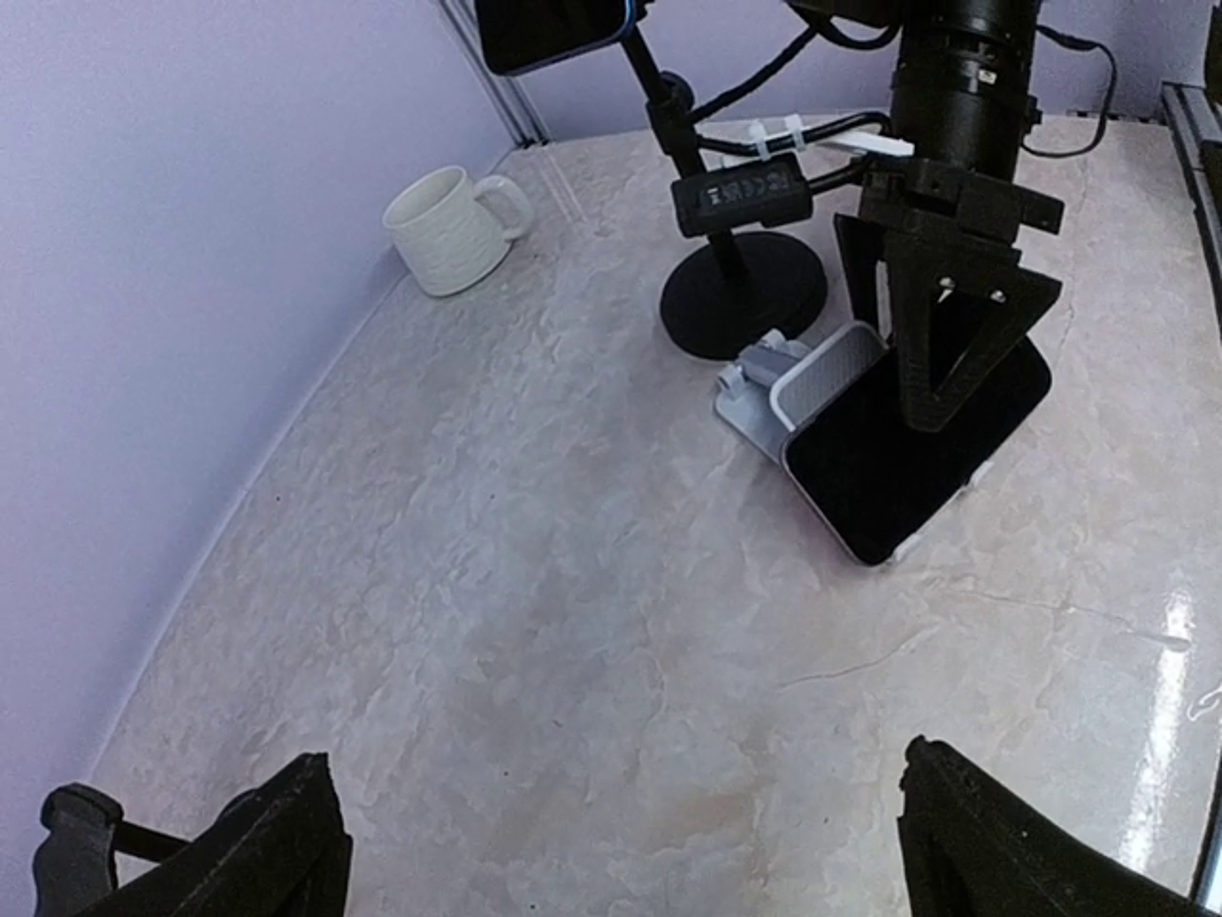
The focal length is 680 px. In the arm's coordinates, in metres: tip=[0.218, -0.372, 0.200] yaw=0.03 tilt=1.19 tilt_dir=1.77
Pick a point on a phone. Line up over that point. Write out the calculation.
Phone: at (524, 33)
Where the gripper would land: (803, 867)
Gap right in the image ≈ -0.018 m
Gap up in the image ≈ 0.270 m
Image right, in the arm's axes = (cos(yaw), sin(yaw)) = (cos(0.03), sin(0.03)) = (1.000, 0.030)
Image up, in the arm's axes = (-sin(yaw), cos(yaw)) = (-0.030, 1.000)
Move = gap right * image right + gap up * image up = -0.018 * (1.000, 0.030) + 0.270 * (-0.030, 1.000) = (-0.026, 0.269) m
Target = tip + move = (0.218, -0.372) + (-0.026, 0.269) = (0.192, -0.103) m
Length of the move = sqrt((-0.026)^2 + 0.269^2) = 0.270 m
Already lined up (within 0.02 m)? 0.270 >= 0.02, so no
